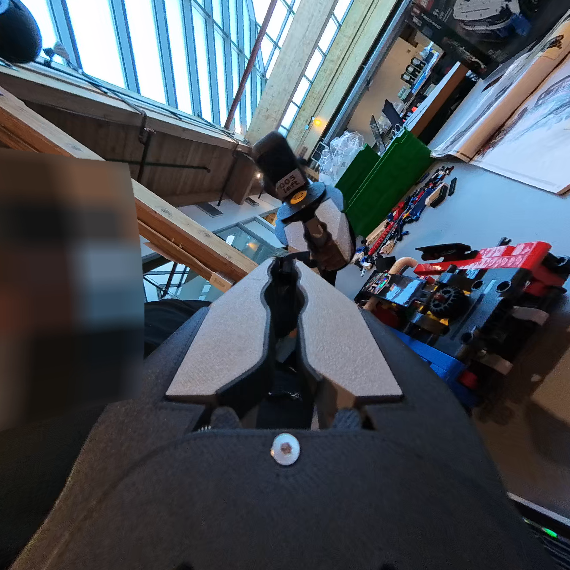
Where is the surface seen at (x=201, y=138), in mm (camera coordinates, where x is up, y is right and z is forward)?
(2290, -1311, 3737)

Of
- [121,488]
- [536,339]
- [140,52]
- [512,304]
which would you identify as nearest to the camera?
[121,488]

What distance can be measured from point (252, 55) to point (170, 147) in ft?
9.105

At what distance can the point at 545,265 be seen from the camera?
0.437 feet

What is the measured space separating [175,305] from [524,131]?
0.592m

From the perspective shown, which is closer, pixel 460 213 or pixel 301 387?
pixel 460 213

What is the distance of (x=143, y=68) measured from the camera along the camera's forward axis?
3632 mm

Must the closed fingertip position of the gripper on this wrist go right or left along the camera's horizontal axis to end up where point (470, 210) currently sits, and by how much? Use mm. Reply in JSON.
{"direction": "right", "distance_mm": 229}

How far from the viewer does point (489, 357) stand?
0.435 ft

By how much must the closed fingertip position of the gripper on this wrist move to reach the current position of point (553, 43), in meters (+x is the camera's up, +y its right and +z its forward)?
(0.291, 0.339, 0.148)

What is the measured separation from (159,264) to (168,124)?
207.1 centimetres

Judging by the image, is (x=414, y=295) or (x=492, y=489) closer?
(x=492, y=489)

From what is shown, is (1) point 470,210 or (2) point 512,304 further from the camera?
(1) point 470,210

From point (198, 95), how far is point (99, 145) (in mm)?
2968

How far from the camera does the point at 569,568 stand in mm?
85

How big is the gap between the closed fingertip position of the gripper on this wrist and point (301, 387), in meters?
0.294

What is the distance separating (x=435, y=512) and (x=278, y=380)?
0.366 m

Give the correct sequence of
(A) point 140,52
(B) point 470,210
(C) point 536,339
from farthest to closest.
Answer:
(A) point 140,52
(B) point 470,210
(C) point 536,339

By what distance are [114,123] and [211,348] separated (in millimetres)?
3764

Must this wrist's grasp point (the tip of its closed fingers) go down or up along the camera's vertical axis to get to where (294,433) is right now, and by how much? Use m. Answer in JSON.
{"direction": "down", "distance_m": 0.047}

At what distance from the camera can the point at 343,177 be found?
897mm

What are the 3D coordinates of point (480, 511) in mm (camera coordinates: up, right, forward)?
(-40, 34, 42)

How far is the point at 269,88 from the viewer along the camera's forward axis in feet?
16.051

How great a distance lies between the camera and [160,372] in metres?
0.070

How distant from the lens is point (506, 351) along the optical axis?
0.145 m

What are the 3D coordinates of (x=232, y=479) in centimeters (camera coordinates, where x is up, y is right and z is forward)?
(-3.7, -1.0, 4.5)

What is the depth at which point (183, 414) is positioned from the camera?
60 millimetres
